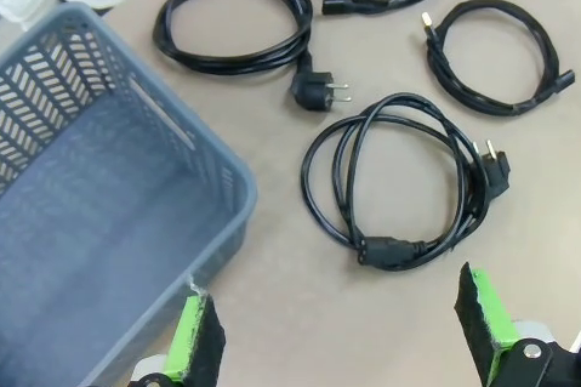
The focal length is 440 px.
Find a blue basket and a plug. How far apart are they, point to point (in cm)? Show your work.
Blue basket: pixel (101, 198), depth ≈ 34.9 cm
Plug: pixel (312, 89), depth ≈ 38.6 cm
Gap in the image plane ≈ 21.1 cm
Depth gap = 38.6 − 34.9 = 3.7 cm
Straight-line distance = √(gap in the image plane² + depth gap²) = √(21.1² + 3.7²) = 21.4 cm
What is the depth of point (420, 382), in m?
0.35
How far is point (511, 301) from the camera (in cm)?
39.1
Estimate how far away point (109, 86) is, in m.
0.36
